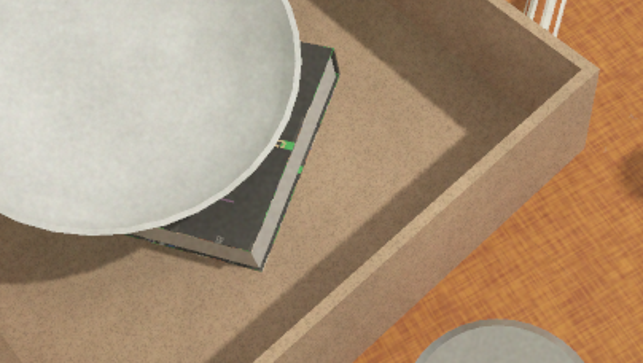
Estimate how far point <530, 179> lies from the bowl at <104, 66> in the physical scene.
From the bowl at <104, 66> to point <530, 179> it is 0.238 m.
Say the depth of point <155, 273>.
The distance between the lens and point <155, 273> is 0.491 m.
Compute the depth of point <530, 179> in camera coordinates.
Along the camera's viewing axis, point <530, 179> is 0.460 m out.
